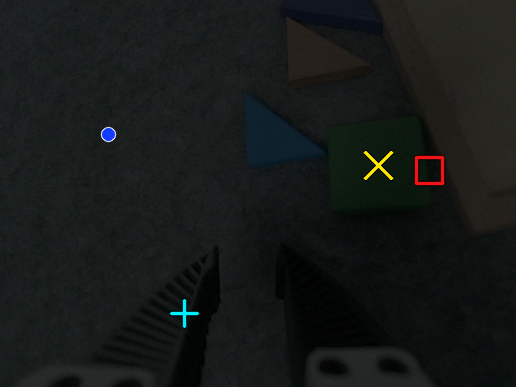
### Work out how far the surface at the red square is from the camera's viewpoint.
Roughly 0.128 m.

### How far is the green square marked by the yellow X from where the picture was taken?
About 0.126 m.

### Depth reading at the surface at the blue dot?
The depth is 0.170 m.

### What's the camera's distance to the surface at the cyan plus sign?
Its depth is about 0.093 m.

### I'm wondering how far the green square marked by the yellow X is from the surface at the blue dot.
Around 0.121 m, point to point.

